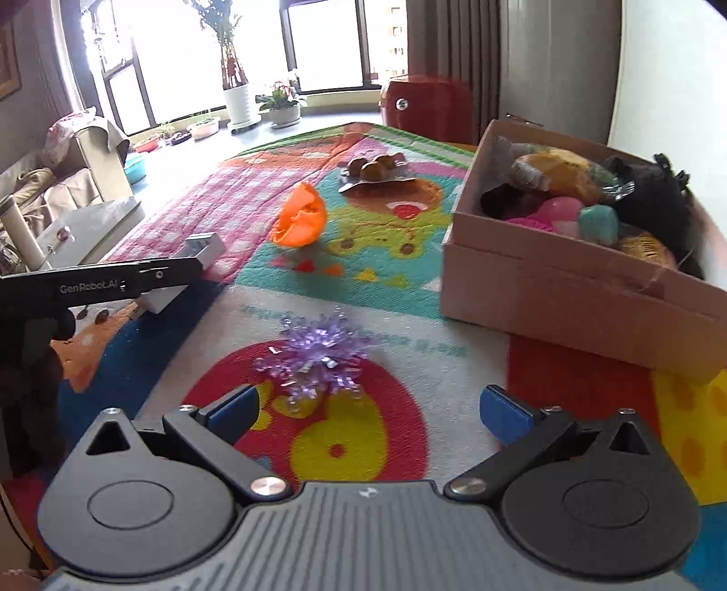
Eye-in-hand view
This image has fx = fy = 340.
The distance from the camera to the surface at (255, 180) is 34.9 cm.
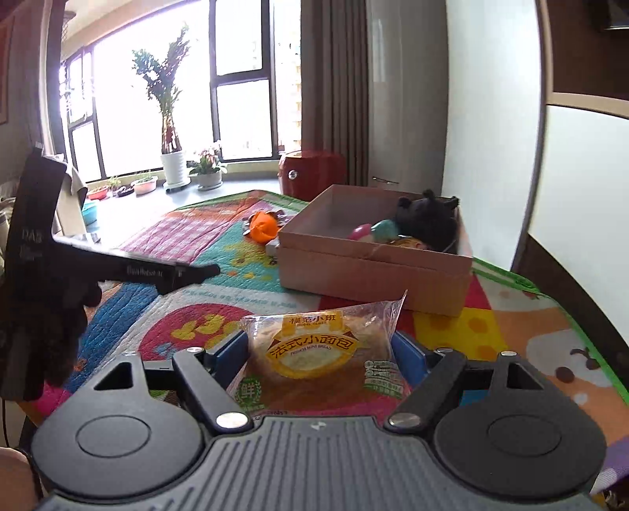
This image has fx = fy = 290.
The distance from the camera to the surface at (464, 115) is 54.9 cm.
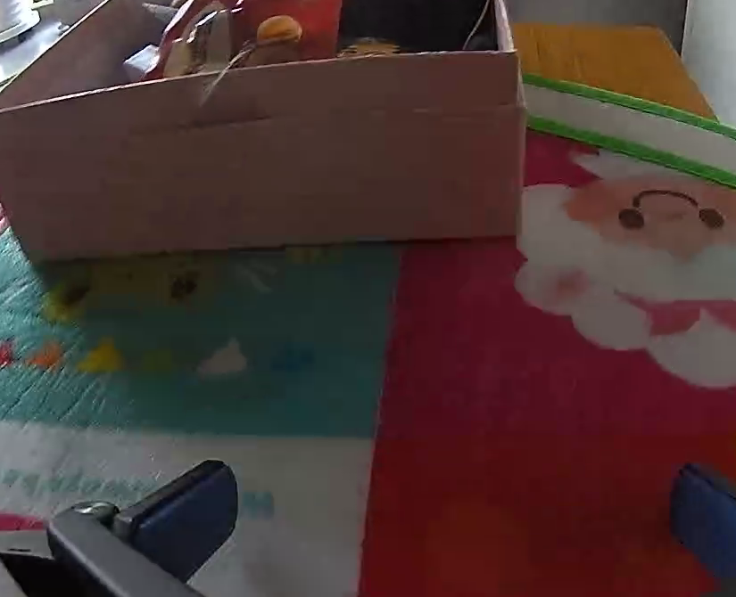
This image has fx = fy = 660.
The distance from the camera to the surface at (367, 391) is 18.8 cm.
